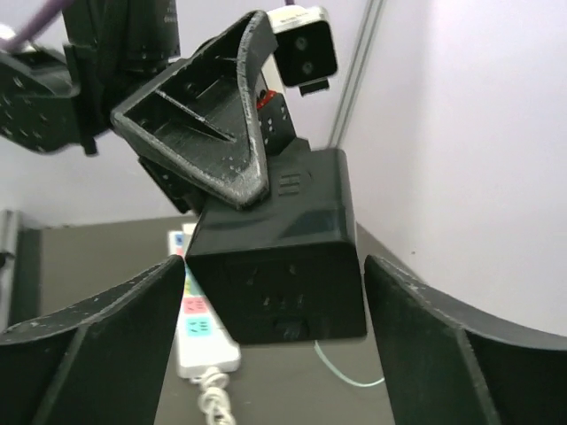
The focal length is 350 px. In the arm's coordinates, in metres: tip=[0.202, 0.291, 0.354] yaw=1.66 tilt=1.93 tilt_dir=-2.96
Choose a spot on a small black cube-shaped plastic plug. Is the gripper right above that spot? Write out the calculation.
Small black cube-shaped plastic plug: pixel (283, 257)
Where the gripper would land: (274, 262)
Error right in the image ≈ -0.003 m
Error up in the image ≈ -0.030 m
Image right, in the arm's axes = (cos(yaw), sin(yaw)) = (cos(1.66), sin(1.66)) = (-0.089, 0.996)
Image up, in the arm's axes = (-sin(yaw), cos(yaw)) = (-0.996, -0.089)
Move = error right × image right + error up × image up = -0.003 × (-0.089, 0.996) + (-0.030) × (-0.996, -0.089) = (0.030, 0.000) m
Target = tip + move = (0.202, 0.291) + (0.030, 0.000) = (0.232, 0.291) m
Distance to move = √(0.030² + 0.000²) = 0.030 m
Lined up (within 0.02 m)? 0.030 ≥ 0.02, so no
